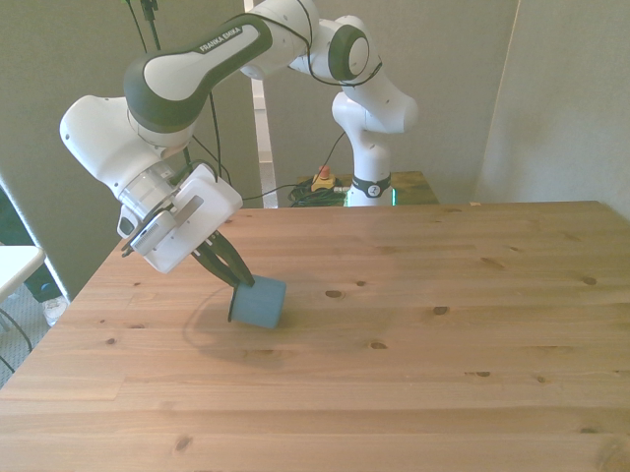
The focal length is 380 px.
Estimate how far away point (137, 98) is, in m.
0.47
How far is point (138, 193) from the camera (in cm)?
52.3
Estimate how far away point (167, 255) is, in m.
0.59
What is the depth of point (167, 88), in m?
0.47
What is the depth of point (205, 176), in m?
0.52
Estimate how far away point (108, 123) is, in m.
0.52
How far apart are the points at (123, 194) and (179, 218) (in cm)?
8.0
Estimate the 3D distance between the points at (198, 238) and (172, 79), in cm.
21.7
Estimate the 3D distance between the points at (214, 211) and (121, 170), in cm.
13.5
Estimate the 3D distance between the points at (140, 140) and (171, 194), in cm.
9.0
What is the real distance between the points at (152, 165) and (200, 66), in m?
0.15
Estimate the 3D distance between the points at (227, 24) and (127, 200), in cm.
29.2
